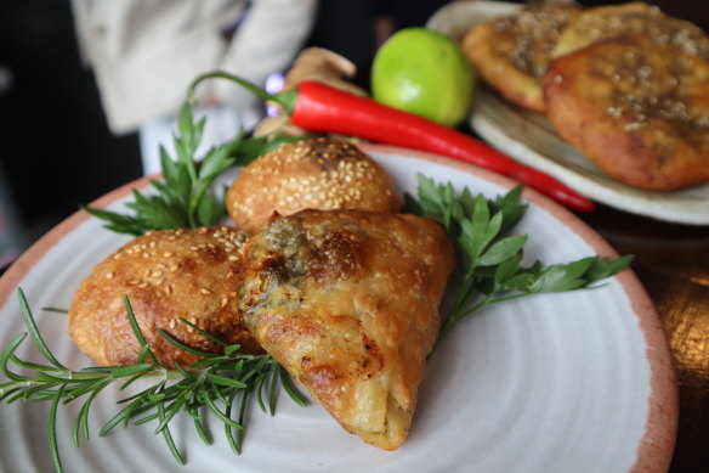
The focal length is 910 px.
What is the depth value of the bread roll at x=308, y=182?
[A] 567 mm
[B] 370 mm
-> B
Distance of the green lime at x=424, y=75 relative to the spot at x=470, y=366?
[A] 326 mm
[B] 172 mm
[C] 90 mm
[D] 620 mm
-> B
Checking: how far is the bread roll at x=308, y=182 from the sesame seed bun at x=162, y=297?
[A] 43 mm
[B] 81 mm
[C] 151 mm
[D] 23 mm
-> B
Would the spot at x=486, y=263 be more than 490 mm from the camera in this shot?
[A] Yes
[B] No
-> B
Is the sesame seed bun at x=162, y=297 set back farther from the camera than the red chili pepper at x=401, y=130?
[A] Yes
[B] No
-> B
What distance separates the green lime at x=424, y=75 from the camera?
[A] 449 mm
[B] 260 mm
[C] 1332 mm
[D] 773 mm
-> A
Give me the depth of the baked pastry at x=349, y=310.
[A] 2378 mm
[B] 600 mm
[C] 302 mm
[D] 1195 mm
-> C
